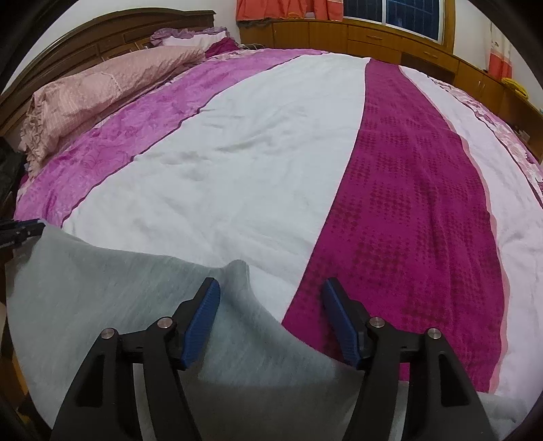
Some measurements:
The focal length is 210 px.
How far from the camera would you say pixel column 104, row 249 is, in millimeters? That's 126 millimeters.
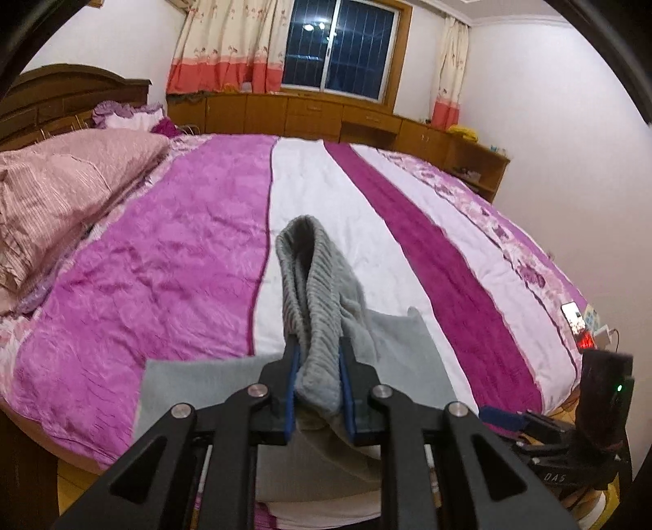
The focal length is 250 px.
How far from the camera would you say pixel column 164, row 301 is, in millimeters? That's 305 millimeters.
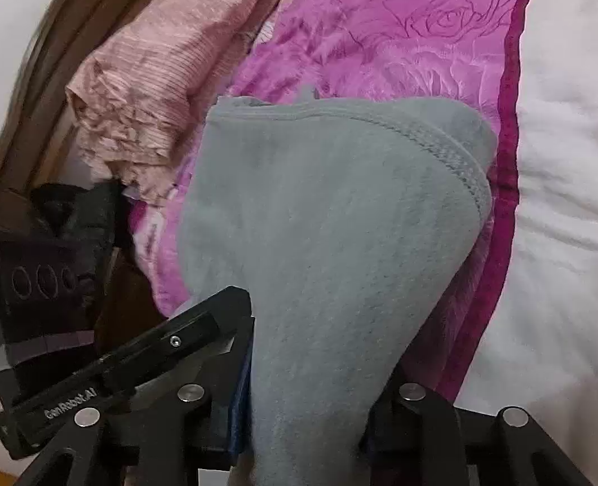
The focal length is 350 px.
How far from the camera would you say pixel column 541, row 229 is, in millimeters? That's 82 millimeters.
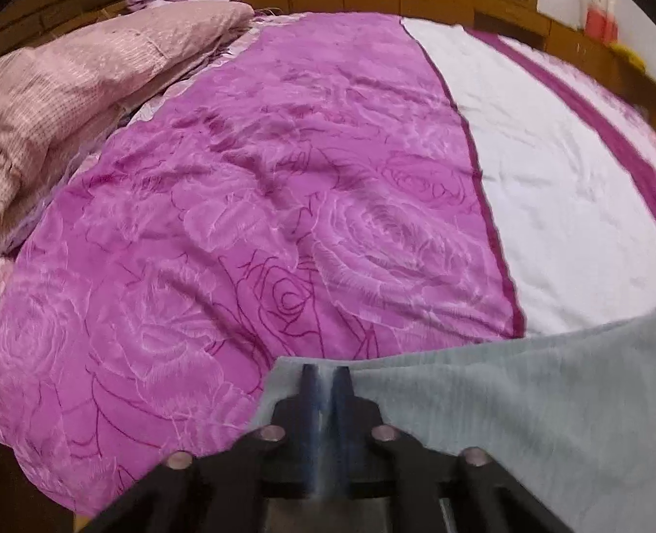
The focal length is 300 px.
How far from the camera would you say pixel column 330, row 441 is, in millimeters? That's 92 millimeters.
